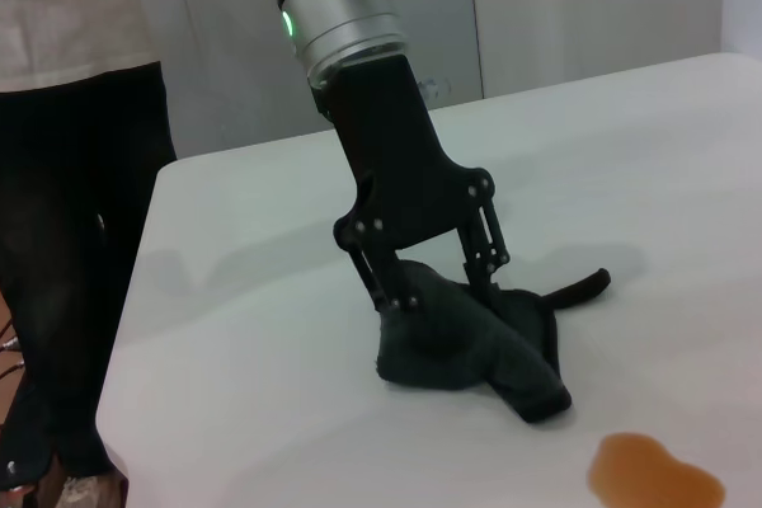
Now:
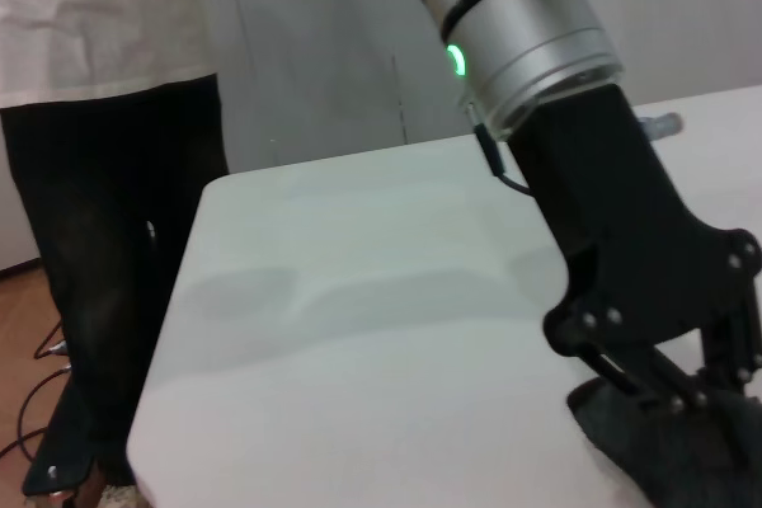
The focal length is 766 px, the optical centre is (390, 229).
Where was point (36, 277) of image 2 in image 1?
out of view
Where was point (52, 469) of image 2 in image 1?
[11, 464]
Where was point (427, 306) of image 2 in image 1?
hidden
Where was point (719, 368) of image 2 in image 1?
moved
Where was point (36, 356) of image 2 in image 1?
out of view
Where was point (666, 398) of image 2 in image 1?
moved
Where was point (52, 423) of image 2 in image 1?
[9, 420]
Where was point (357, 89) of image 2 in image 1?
[303, 72]
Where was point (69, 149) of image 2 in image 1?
[11, 141]
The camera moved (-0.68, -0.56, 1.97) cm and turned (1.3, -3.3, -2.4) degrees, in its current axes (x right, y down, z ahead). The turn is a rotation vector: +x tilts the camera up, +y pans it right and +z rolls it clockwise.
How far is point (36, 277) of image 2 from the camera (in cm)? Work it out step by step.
In image 1: out of view, so can't triangulate
Depth by eye ≈ 235.2 cm
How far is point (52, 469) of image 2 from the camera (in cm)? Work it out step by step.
In image 1: (11, 464)
Lens distortion: small
Corrected for the turn = (11, 464) rotated by (-1.3, 3.3, 2.4) degrees = (53, 462)
Shift in y = 462 − 469 = -7 px, too small to triangulate
Depth by eye ≈ 148.3 cm
